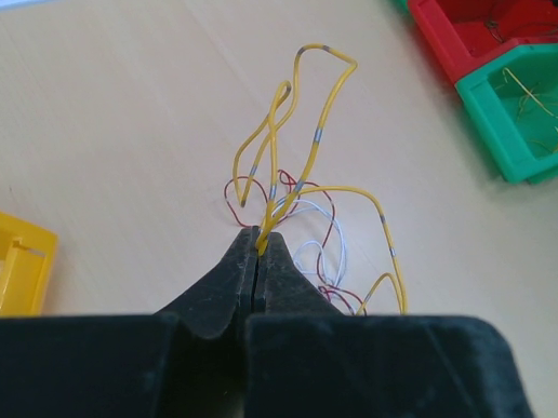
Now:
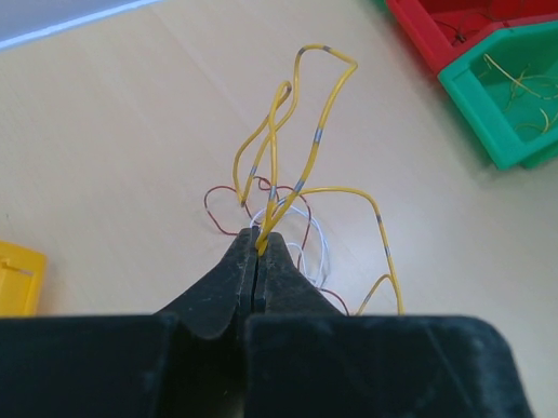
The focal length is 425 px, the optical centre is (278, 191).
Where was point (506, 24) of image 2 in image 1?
[527, 40]
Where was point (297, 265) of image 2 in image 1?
[315, 262]
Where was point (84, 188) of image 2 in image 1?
[96, 166]
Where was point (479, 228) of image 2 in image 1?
[486, 239]
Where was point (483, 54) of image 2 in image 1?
[503, 68]
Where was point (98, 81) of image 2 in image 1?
[113, 53]
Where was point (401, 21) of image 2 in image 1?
[422, 25]
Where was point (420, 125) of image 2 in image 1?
[434, 132]
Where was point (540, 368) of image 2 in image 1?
[538, 380]
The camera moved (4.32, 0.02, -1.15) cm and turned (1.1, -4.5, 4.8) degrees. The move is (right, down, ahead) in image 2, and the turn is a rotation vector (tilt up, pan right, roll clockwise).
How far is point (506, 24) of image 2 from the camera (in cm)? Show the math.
Same point in image 1: (527, 40)
Lens distortion: small
Without the rotation = (527, 40) rotated by (-1.1, 4.5, -4.8) degrees = (558, 19)
Shift in x = 558 - 506 = 52 px
Pixels from centre = 558 - 278 = 280 px
Depth = (focal length * move right - pixels from centre * move ahead) / shift = (425 * 4.32 - 280 * (-1.15)) / 52 = (1836 - (-322)) / 52 = 2158 / 52 = 41.5 cm
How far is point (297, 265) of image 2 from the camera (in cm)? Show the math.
Same point in image 1: (315, 262)
Lens distortion: small
Without the rotation = (315, 262) rotated by (-1.1, 4.5, -4.8) degrees = (355, 266)
Shift in x = 355 - 297 = 58 px
Pixels from centre = 355 - 278 = 77 px
Depth = (focal length * move right - pixels from centre * move ahead) / shift = (425 * 4.32 - 77 * (-1.15)) / 58 = (1836 - (-88.55)) / 58 = 1924.55 / 58 = 33.2 cm
